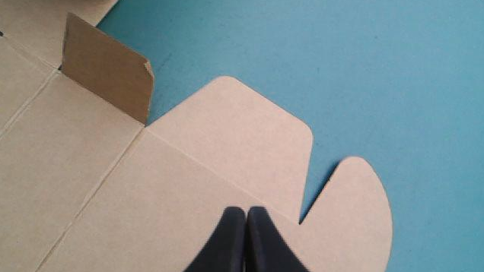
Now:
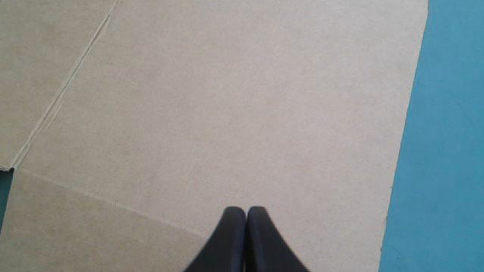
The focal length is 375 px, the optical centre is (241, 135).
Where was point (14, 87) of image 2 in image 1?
out of view
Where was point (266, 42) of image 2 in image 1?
out of view
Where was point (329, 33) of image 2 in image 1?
out of view
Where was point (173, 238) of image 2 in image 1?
out of view
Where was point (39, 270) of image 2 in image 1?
out of view
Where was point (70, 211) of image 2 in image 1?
out of view
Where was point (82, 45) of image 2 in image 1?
[34, 271]
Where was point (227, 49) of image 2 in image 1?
out of view
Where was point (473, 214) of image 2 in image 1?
out of view
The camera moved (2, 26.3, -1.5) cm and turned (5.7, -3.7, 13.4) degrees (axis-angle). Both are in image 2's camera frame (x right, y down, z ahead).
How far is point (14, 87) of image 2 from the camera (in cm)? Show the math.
Match in image 1: out of view, so can't triangulate
Depth: about 31.4 cm
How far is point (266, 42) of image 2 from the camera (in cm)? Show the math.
Match in image 1: out of view, so can't triangulate
Depth: about 34.9 cm
